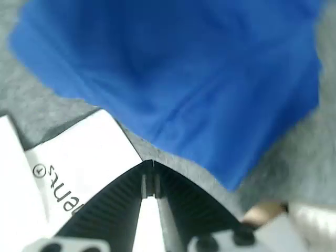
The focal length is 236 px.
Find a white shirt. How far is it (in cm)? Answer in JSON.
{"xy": [84, 147], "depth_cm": 19.4}
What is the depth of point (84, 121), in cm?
19.2
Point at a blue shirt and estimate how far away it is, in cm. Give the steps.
Pixel: (199, 68)
Endpoints: (60, 95), (318, 95)
Size in pixels = 318 - 60 = 258 px
Physical size ≈ 19.9 cm
Distance = focal length · physical size / size in pixels = 236 · 19.9 / 258 = 18.2 cm
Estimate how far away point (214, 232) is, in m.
0.082
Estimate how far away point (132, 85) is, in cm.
17.7
